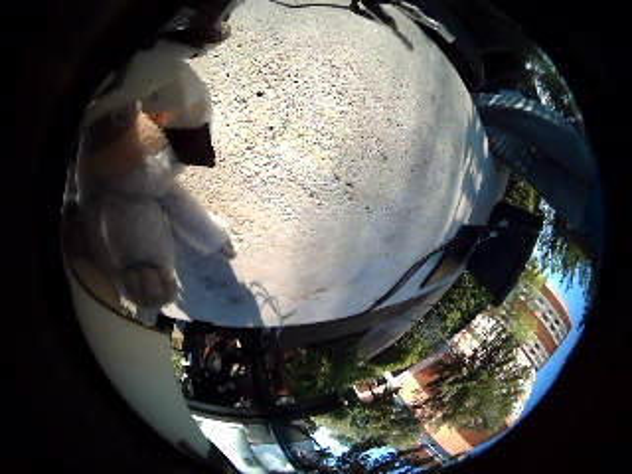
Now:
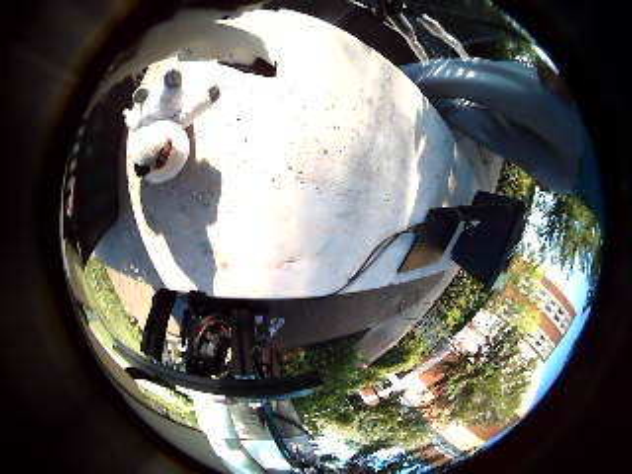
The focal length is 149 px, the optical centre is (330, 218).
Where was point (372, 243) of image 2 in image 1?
[407, 265]
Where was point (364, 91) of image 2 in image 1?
[428, 86]
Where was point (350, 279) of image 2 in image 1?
[378, 301]
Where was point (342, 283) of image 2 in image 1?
[370, 305]
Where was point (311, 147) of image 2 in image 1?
[368, 150]
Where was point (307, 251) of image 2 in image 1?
[340, 279]
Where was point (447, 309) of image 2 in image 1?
[447, 311]
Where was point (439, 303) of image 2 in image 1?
[439, 305]
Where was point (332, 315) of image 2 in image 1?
hidden
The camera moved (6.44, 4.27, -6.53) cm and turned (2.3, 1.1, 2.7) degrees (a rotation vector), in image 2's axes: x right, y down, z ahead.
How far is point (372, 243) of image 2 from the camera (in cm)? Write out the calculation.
Match in image 1: (407, 265)
Lens distortion: too large to triangulate
Depth by eye ≈ 36.3 cm
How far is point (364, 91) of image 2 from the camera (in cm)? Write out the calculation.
Match in image 1: (428, 86)
Lens distortion: too large to triangulate
Depth by eye ≈ 21.1 cm
